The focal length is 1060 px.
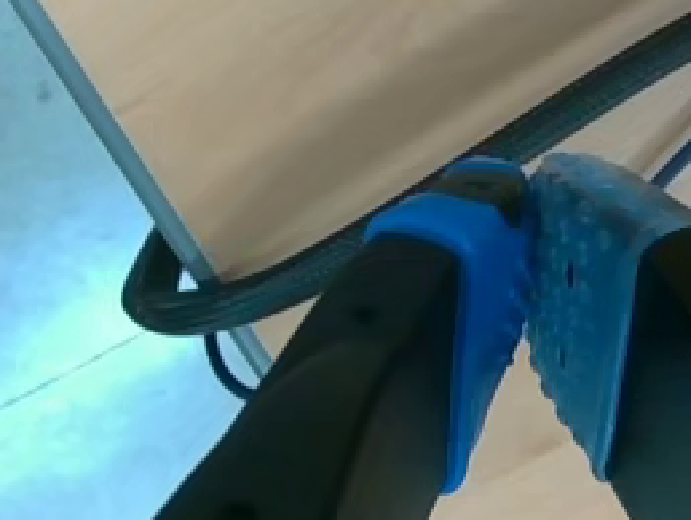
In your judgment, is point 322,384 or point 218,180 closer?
point 322,384

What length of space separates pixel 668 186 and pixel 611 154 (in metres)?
0.03

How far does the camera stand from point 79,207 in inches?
44.83

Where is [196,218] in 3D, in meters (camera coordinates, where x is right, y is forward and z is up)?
(-0.047, 0.341, 0.014)

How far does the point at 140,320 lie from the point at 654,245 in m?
0.28

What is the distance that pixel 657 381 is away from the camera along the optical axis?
0.323 ft

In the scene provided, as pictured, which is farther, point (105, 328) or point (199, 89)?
point (105, 328)

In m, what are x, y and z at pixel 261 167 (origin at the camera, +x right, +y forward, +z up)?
(-0.026, 0.335, 0.030)

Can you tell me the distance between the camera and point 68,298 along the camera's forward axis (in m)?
1.19

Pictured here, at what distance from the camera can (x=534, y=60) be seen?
0.33m

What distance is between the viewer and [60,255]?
1163mm

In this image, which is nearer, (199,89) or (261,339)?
(199,89)

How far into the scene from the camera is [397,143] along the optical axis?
335mm

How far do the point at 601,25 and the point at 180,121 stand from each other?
135 millimetres

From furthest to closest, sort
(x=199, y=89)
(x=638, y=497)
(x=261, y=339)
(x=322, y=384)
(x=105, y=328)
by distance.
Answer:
1. (x=105, y=328)
2. (x=261, y=339)
3. (x=199, y=89)
4. (x=638, y=497)
5. (x=322, y=384)

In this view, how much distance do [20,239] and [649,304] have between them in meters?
1.11

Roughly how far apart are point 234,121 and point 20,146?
831 millimetres

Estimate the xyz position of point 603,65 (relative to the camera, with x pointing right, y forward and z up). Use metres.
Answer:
(0.077, 0.305, 0.058)

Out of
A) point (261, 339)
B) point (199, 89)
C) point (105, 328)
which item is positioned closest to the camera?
point (199, 89)

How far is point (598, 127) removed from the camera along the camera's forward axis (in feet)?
1.11

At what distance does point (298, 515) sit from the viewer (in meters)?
0.07

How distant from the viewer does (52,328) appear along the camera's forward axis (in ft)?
3.95

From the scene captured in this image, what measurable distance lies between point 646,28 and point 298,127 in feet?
0.38
